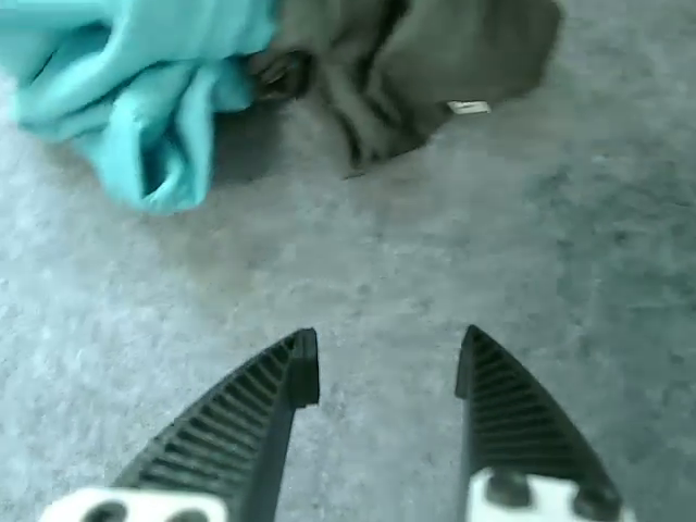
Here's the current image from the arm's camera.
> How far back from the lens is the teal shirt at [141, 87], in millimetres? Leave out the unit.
208
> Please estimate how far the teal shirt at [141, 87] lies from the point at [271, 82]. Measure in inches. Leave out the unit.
2.3
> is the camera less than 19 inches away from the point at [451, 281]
yep
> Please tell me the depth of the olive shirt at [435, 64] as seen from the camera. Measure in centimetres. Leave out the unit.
22.0
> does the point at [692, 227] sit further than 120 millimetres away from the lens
yep
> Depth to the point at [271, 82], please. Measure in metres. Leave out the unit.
0.233
